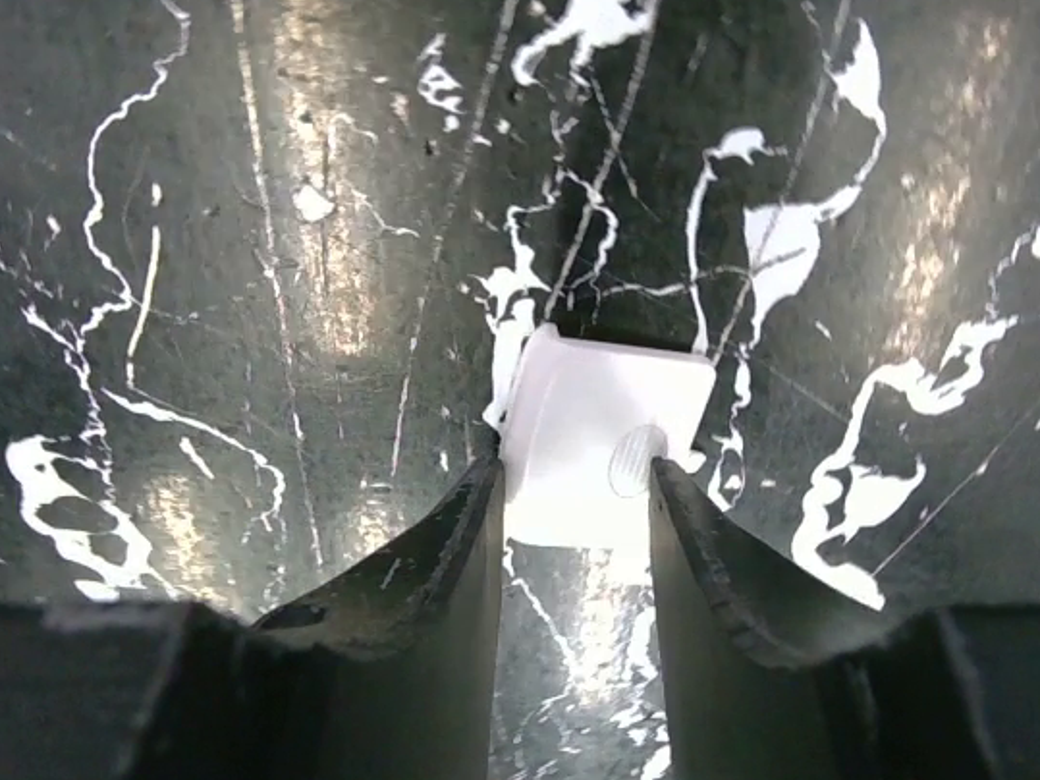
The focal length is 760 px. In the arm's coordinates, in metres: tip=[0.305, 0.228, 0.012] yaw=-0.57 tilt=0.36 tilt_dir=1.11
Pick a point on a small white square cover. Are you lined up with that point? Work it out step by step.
Small white square cover: pixel (602, 431)
Spot straight below the gripper: (582, 462)
Offset right in the image ≈ 0.004 m
Offset up in the image ≈ 0.007 m
Image right, in the arm's axes = (cos(yaw), sin(yaw)) = (cos(-0.57), sin(-0.57)) = (0.842, -0.540)
Image up, in the arm's axes = (-sin(yaw), cos(yaw)) = (0.540, 0.842)
Move = offset right × image right + offset up × image up = 0.004 × (0.842, -0.540) + 0.007 × (0.540, 0.842) = (0.007, 0.004) m
Goal = tip + move = (0.305, 0.228) + (0.007, 0.004) = (0.312, 0.232) m
Length of the move = √(0.007² + 0.004²) = 0.008 m
Lined up (within 0.02 m)? 0.008 < 0.02, so yes
